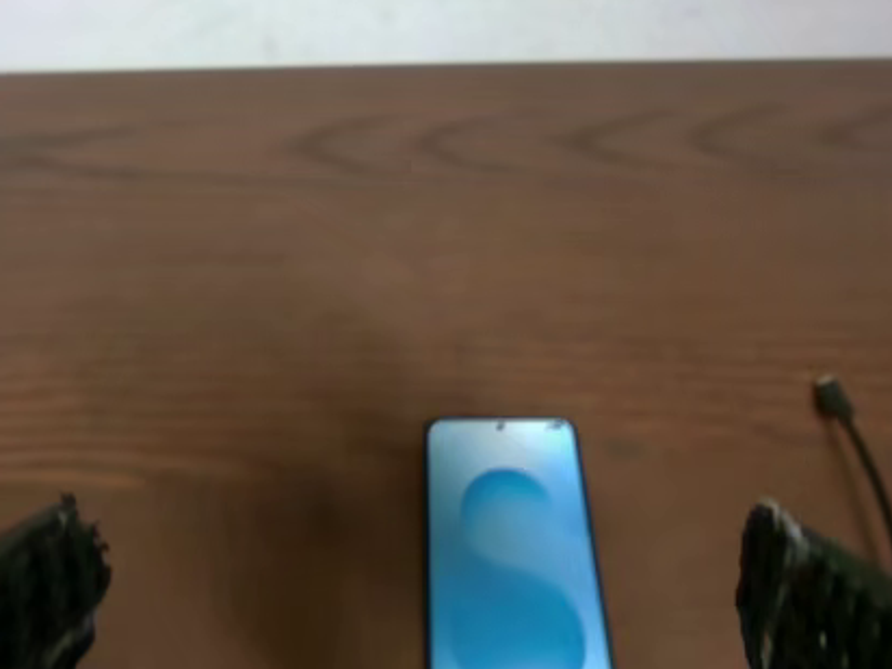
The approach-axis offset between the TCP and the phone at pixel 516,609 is 13.7 cm.
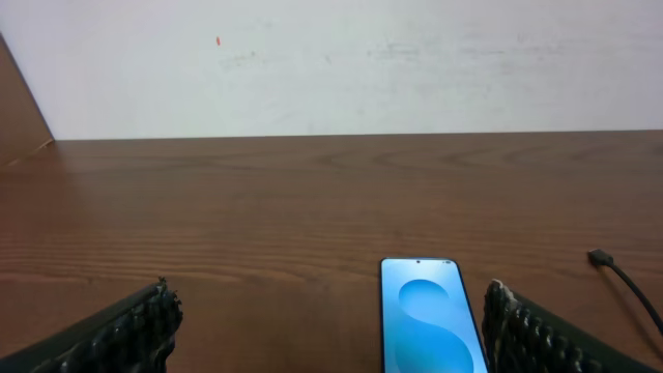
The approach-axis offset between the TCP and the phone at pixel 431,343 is 10.5 cm.
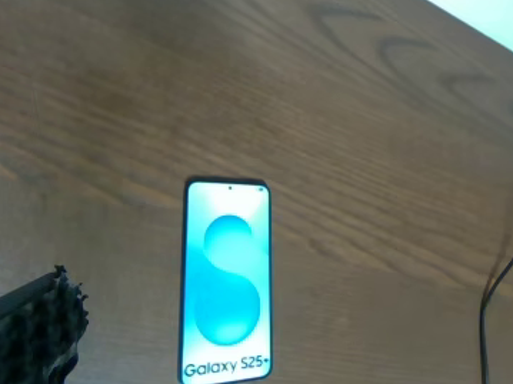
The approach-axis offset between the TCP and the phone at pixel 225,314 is 19.8 cm.
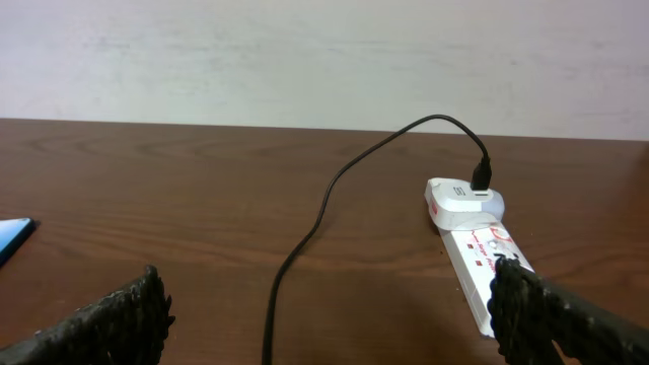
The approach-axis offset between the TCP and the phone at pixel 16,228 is 22.7 cm.
